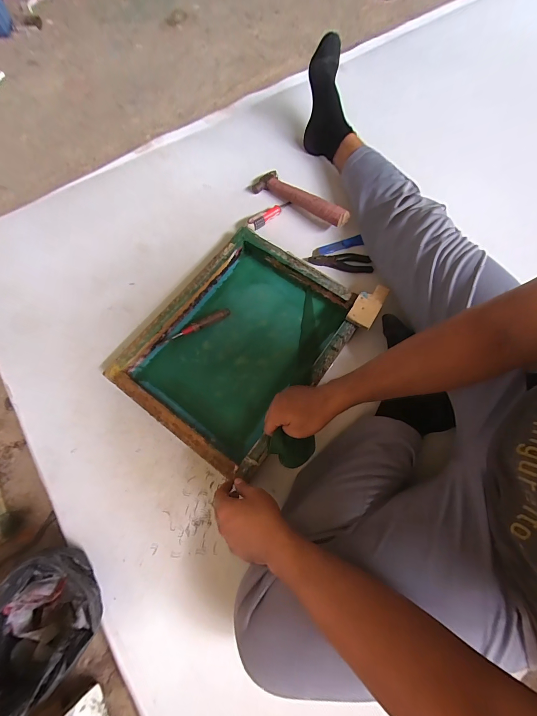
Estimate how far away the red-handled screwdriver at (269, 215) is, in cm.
73.8
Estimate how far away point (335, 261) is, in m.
0.697
